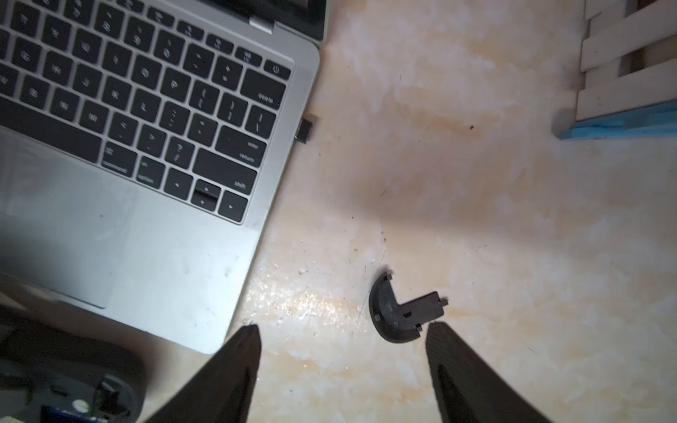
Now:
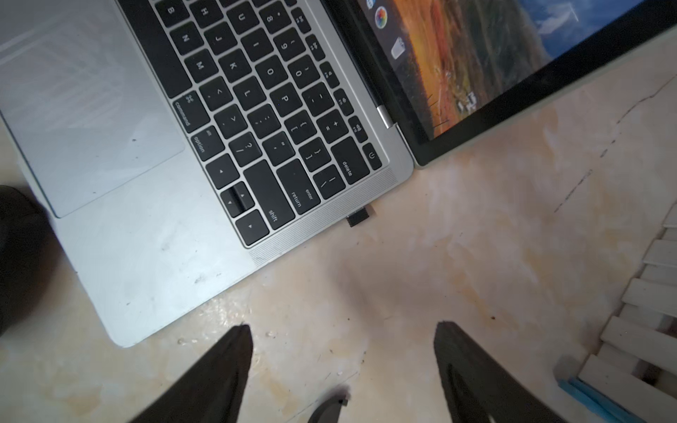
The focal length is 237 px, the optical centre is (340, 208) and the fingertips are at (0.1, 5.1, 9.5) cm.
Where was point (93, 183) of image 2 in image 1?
[105, 268]
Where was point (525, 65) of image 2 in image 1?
out of view
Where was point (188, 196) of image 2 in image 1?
[170, 223]
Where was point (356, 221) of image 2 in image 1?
[306, 135]
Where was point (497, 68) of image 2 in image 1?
out of view
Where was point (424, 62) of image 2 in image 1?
out of view
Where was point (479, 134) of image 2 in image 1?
out of view
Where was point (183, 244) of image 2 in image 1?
[196, 258]
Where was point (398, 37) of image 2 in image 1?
out of view
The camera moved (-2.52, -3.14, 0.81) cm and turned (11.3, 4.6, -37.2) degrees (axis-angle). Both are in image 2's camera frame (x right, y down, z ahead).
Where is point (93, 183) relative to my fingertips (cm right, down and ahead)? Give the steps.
Match in image 1: (105, 268)
Lens distortion: small, but non-square pixels can throw off triangulation
Depth by eye ≈ 14.4 cm
Right of the camera = (x − centre x) × depth / focal length = (93 − 340) × 14.4 / 237 = -15.0 cm
Down from the camera = (y − centre y) × depth / focal length = (183 − 208) × 14.4 / 237 = -1.5 cm
Offset = (right, down, depth) − fingertips = (-15.0, -1.5, 14.4) − (0.1, 5.1, 9.5) = (-15.1, -6.6, 4.9) cm
Between the fingers? no
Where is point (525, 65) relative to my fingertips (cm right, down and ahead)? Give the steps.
Match in image 1: out of view, so can't triangulate
Depth by eye ≈ 9.2 cm
Right of the camera ≈ 7.2 cm
Down from the camera ≈ -5.2 cm
Offset = (right, down, depth) − fingertips = (7.2, -5.2, 9.2) − (0.1, 5.1, 9.5) = (7.1, -10.3, -0.3) cm
Between the fingers? no
